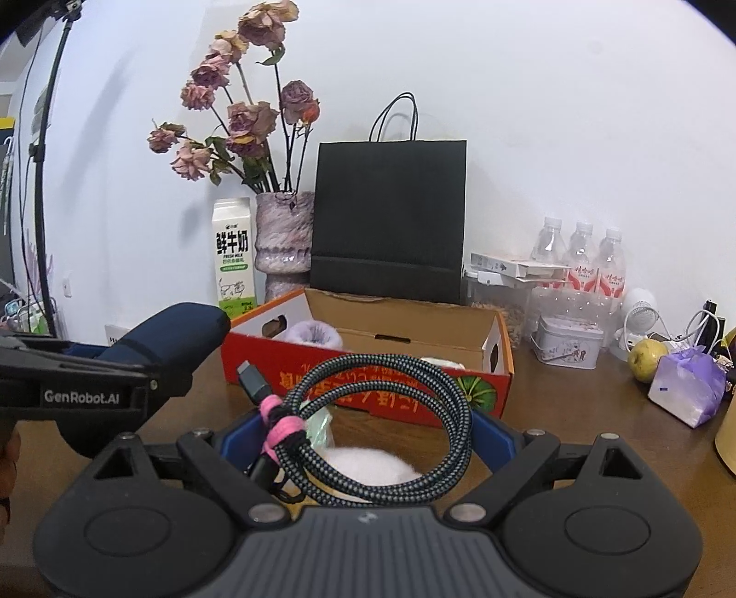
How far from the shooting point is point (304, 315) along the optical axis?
572 millimetres

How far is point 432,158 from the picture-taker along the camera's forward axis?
0.462 metres

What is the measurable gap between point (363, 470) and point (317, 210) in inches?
18.02

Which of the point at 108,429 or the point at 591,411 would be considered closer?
the point at 108,429

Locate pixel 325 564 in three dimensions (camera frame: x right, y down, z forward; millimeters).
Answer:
(-7, 35, 43)

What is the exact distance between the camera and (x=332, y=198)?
53.5cm

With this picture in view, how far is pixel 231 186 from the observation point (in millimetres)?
704

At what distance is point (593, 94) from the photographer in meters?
0.418

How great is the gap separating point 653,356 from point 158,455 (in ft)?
1.873

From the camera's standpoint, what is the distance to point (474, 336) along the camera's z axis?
51.6 cm

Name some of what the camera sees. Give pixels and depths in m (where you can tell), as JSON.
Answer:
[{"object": "coiled braided cable", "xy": [382, 423]}, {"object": "pink tie", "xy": [281, 426]}, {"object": "pale plush toy", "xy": [368, 465], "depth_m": 0.213}, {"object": "pouch", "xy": [688, 386]}]

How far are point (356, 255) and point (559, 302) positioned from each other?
0.361 m

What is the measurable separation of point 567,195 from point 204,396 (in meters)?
0.657

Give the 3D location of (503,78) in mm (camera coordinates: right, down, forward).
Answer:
(248, -470, 469)

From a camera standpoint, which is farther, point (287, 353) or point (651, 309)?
point (651, 309)

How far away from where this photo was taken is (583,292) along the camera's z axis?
0.507m

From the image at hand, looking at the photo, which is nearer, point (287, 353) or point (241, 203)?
point (287, 353)

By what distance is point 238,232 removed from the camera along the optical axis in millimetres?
561
